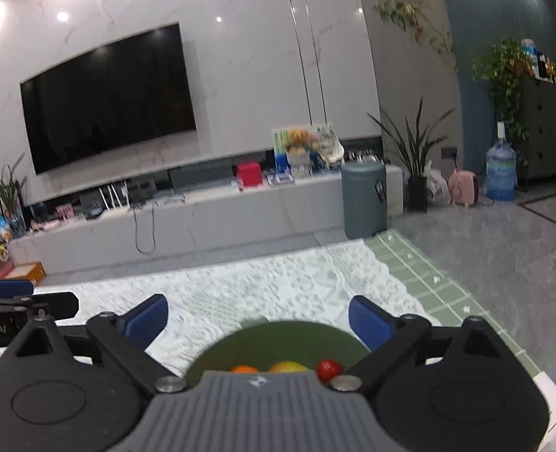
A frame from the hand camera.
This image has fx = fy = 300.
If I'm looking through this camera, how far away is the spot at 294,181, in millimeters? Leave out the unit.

1721

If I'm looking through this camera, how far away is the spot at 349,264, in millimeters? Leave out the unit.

593

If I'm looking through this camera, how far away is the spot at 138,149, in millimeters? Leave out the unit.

1706

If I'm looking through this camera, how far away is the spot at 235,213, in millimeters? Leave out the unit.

1677

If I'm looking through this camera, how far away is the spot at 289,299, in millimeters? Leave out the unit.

514

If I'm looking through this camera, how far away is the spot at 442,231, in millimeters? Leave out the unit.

1560

